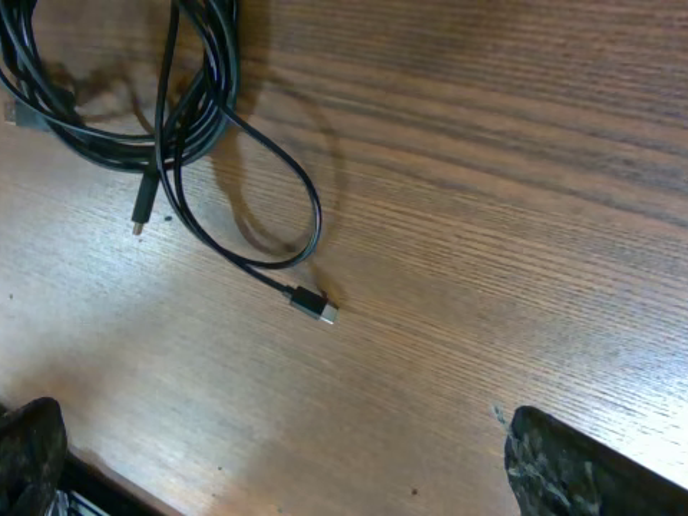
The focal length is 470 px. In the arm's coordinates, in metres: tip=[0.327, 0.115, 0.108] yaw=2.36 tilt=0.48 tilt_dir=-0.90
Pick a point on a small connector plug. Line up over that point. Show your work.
Small connector plug: pixel (308, 301)
Going straight down, the gripper lands at: (422, 248)
Gap right in the image ≈ -0.048 m
Gap up in the image ≈ -0.034 m
Image right, in the arm's axes = (cos(yaw), sin(yaw)) = (cos(2.36), sin(2.36)) = (-0.710, 0.704)
Image up, in the arm's axes = (-sin(yaw), cos(yaw)) = (-0.704, -0.710)
Move = gap right × image right + gap up × image up = -0.048 × (-0.710, 0.704) + (-0.034) × (-0.704, -0.710) = (0.058, -0.010) m
New position = tip + move = (0.327, 0.115) + (0.058, -0.010) = (0.385, 0.105) m
Distance to move = √(0.058² + (-0.010)²) = 0.059 m
Lined up already (within 0.02 m)? 0.059 ≥ 0.02, so no
